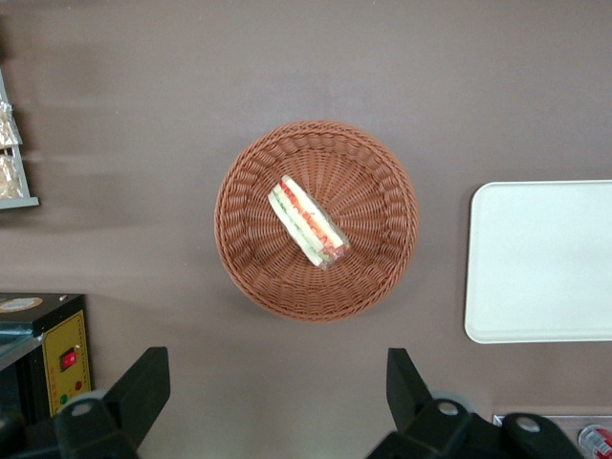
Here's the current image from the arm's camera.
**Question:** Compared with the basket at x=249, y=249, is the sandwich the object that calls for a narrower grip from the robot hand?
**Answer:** yes

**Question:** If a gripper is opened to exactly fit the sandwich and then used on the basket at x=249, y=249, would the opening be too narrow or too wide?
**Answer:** too narrow

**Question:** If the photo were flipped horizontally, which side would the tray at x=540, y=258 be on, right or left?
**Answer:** left

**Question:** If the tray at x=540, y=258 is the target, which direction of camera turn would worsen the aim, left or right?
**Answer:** left

